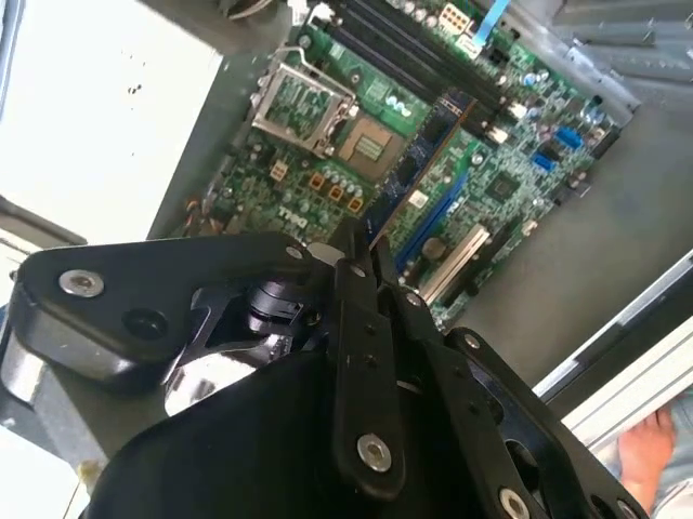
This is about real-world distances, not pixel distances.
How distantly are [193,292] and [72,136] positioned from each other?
0.528 feet

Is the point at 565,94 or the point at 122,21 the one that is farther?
the point at 565,94

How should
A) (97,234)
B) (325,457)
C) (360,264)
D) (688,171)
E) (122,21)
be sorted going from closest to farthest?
(325,457)
(360,264)
(122,21)
(97,234)
(688,171)

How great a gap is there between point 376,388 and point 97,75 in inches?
7.29

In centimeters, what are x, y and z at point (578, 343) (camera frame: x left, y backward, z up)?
(-15.0, -27.3, -5.4)

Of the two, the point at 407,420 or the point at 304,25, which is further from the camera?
the point at 304,25

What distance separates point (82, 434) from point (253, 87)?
27.7cm

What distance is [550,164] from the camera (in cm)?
33.3

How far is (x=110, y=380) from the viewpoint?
0.217 ft

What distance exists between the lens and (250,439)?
6.4cm

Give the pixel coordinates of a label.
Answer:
[418,199]

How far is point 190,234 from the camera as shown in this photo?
307mm

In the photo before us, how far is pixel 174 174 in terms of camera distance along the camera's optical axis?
0.209 meters

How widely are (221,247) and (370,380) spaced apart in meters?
0.047

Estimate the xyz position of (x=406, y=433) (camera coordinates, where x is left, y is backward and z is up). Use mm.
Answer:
(-11, -78, -32)

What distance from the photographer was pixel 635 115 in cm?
32.4

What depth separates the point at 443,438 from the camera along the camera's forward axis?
2.94 inches

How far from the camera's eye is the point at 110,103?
18.8cm
